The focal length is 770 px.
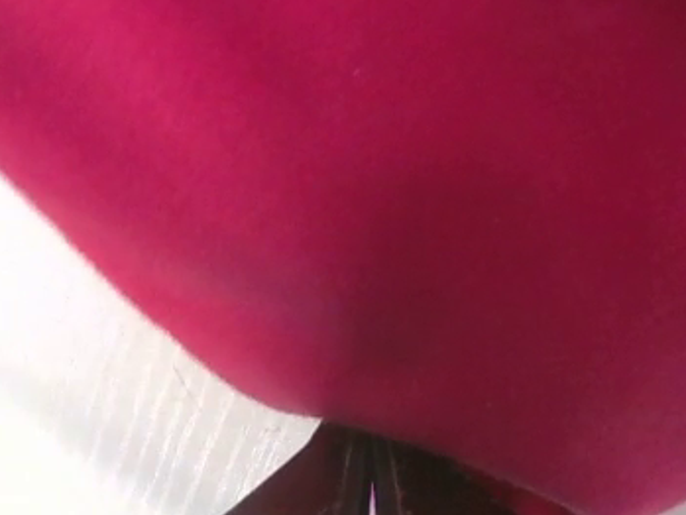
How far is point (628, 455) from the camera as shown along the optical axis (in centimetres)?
12.2

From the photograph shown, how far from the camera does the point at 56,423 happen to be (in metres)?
0.182

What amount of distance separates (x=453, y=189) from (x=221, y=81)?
44 mm

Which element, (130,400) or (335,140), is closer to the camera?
(335,140)

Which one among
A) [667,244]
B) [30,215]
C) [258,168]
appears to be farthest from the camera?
[30,215]

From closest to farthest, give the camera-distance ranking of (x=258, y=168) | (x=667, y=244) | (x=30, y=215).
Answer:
(x=667, y=244), (x=258, y=168), (x=30, y=215)

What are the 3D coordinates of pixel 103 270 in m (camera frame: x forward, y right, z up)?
(0.154, -0.048, -0.002)

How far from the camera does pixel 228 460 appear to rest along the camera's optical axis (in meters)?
0.167

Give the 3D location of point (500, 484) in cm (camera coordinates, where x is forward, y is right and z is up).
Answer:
(13.0, 2.8, -4.0)

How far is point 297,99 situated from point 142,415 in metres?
0.085

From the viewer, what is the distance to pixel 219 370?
154 millimetres

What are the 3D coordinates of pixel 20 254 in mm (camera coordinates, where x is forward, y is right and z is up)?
(171, -71, 1)

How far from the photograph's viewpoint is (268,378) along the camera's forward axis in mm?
145

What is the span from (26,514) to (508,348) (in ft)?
0.461

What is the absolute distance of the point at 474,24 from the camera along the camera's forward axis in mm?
113

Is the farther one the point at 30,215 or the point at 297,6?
the point at 30,215

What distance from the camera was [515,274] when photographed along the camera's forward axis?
0.393 feet

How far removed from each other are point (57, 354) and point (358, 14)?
0.348 feet

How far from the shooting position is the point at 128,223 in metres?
0.142

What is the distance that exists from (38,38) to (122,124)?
0.021 metres

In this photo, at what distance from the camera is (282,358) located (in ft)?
0.464

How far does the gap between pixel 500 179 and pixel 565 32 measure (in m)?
0.023
